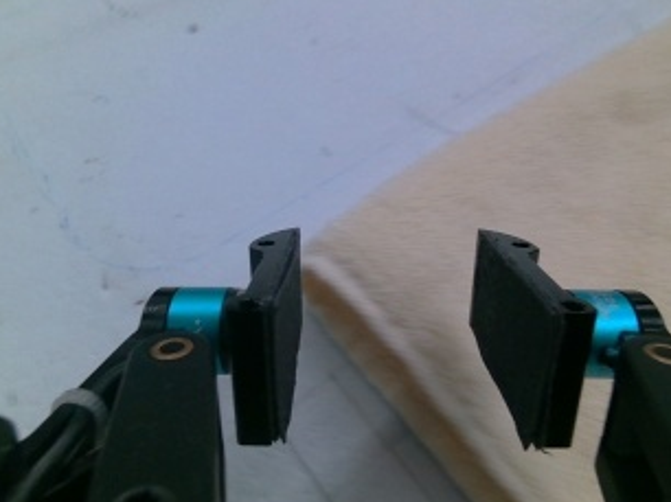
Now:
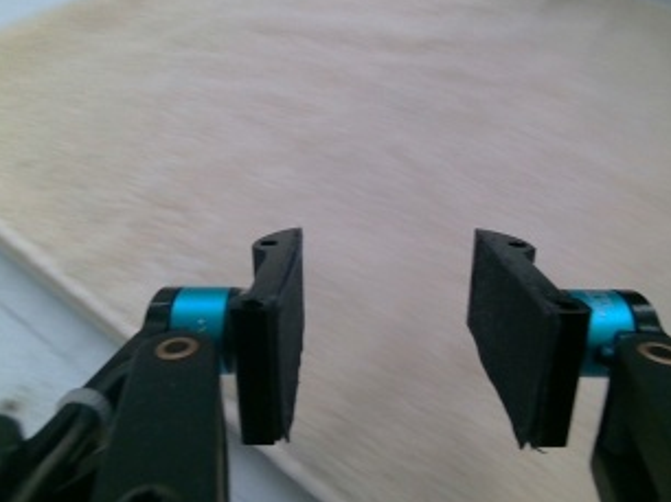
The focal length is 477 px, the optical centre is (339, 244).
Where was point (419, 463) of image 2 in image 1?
out of view
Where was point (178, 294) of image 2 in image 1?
on the gripper
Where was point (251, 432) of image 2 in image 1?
on the gripper
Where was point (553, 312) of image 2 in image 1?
on the gripper
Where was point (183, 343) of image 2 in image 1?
on the gripper
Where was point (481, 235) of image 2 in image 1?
on the gripper
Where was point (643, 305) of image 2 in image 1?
on the gripper
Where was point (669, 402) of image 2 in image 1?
on the gripper
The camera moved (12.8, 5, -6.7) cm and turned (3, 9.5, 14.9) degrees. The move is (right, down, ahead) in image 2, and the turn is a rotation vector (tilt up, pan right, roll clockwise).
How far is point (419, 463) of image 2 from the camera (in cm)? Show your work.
Same point in image 1: out of view, so can't triangulate
Depth by eye ≈ 14.0 cm
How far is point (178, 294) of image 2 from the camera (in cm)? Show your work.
Same point in image 1: it moves with the camera, so can't triangulate
Depth by eye ≈ 8.2 cm
